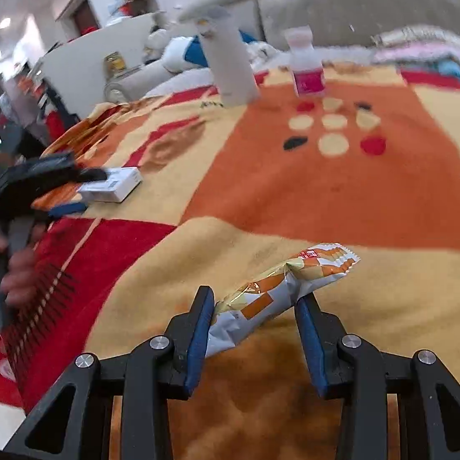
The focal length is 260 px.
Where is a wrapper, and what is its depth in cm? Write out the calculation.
Position in the image: (267, 296)
Edge pixels: (261, 274), (284, 310)
Apparent size = sqrt((284 - 261)^2 + (310 - 274)^2) = 43 px
Physical size: about 1.8 cm
Depth = focal length * physical size / apparent size = 260 * 1.8 / 43 = 10.9 cm
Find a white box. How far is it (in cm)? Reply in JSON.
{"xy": [119, 184], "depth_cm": 26.8}
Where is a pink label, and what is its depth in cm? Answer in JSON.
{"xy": [310, 80], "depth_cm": 31.7}
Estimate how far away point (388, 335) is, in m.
0.10
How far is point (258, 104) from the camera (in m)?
0.36
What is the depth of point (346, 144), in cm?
22.4
